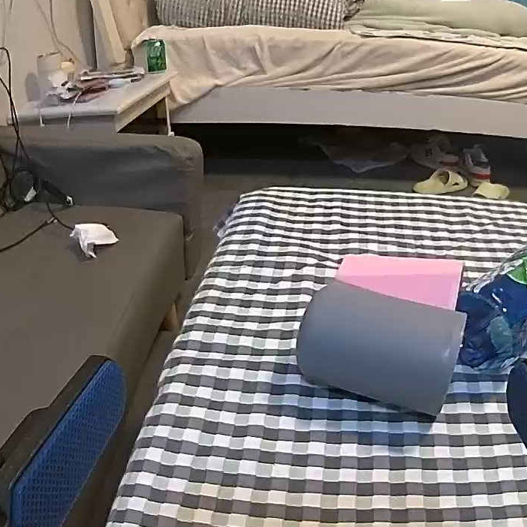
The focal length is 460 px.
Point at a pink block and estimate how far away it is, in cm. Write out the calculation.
Pixel: (414, 278)
Edges: (341, 260), (460, 286)
Size in the image = sqrt((460 - 341)^2 + (286 - 260)^2) = 122 px
True size: about 9.5 cm
Depth = focal length * true size / size in the image = 460 * 9.5 / 122 = 35.8 cm
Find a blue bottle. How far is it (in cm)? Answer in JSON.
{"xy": [522, 296], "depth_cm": 30.7}
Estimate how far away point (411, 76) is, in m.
1.583
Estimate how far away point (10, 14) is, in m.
1.038
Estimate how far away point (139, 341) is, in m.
0.723
